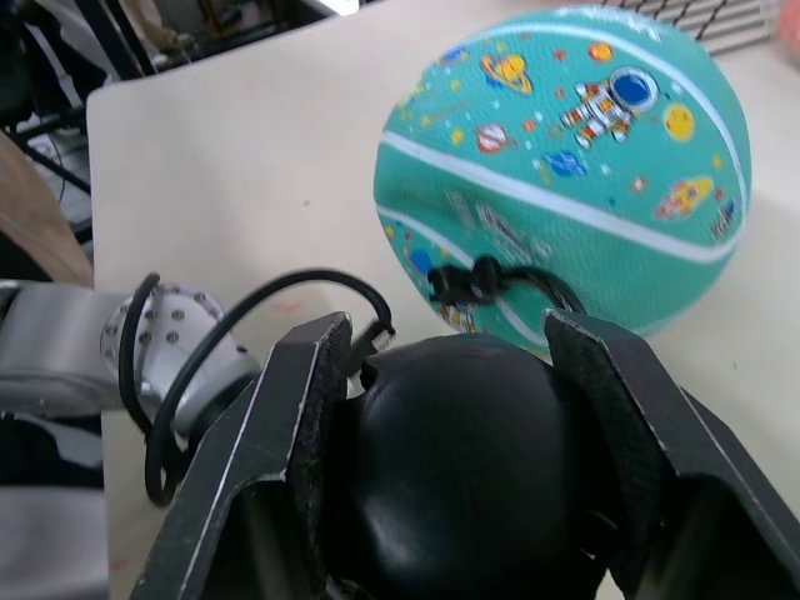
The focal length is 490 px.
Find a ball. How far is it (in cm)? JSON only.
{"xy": [570, 143], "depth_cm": 16.6}
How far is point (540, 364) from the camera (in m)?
0.081
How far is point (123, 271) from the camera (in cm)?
37.0
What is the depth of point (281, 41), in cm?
63.2
